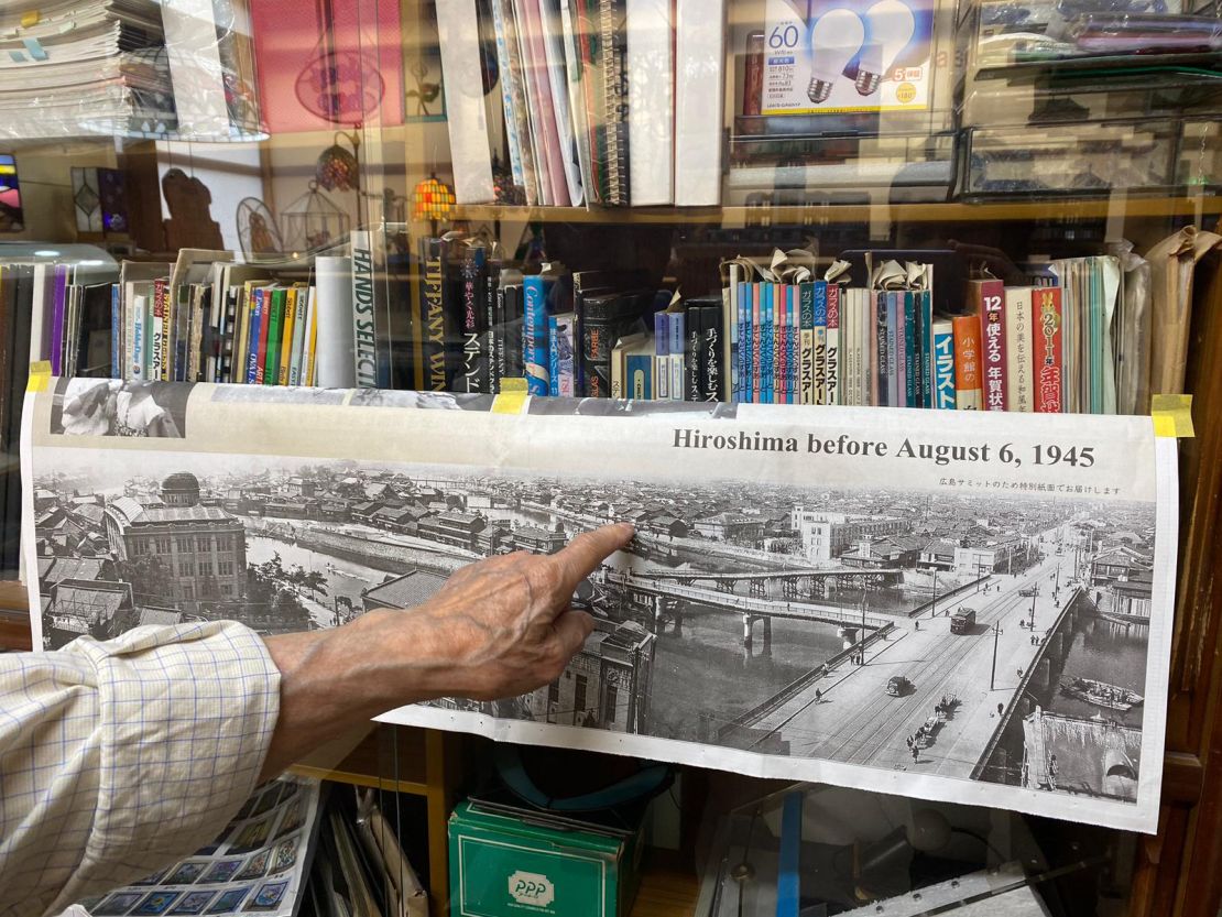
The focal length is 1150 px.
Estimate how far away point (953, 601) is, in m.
0.845
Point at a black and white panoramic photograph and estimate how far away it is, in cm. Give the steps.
Position in the image: (682, 602)
Opposite edges: (41, 516), (1144, 662)
Size in the image = sqrt((1144 - 41)**2 + (662 - 516)**2) = 1113 px
True size ~ 85.5 cm
Distance from the camera = focal length * true size / size in the image = 1150 * 85.5 / 1113 = 88.3 cm
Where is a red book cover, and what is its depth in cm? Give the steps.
Position in the image: (991, 339)
Opposite edges: (986, 280), (996, 410)
Size in the image = sqrt((996 - 986)**2 + (410 - 280)**2) = 130 px
True size ~ 9.6 cm
Distance from the camera = focal length * true size / size in the image = 1150 * 9.6 / 130 = 84.9 cm
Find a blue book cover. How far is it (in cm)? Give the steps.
Position in the image: (535, 335)
Opposite edges: (533, 274), (537, 394)
Size in the image = sqrt((537 - 533)**2 + (394 - 274)**2) = 120 px
True size ~ 9.8 cm
Distance from the camera = focal length * true size / size in the image = 1150 * 9.8 / 120 = 93.9 cm
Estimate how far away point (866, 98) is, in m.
0.873
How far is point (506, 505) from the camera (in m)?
0.908
